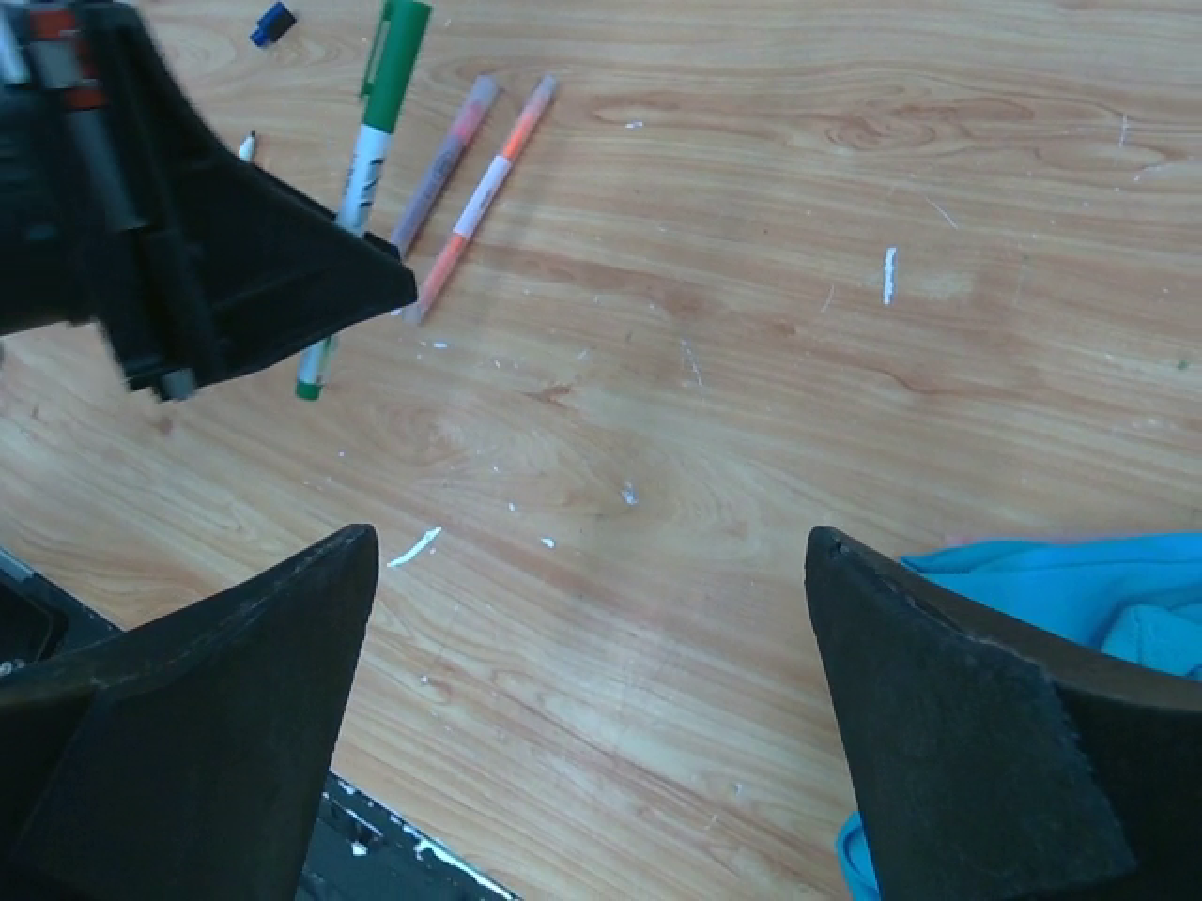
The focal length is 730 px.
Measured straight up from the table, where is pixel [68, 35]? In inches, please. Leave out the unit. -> 8.7
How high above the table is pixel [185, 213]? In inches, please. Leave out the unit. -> 7.1
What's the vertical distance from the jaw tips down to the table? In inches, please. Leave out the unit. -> 6.5
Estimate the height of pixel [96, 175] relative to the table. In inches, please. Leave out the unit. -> 8.0
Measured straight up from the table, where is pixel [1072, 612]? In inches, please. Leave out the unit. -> 1.2
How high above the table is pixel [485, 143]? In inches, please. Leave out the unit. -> 0.0
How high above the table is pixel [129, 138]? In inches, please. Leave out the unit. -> 8.0
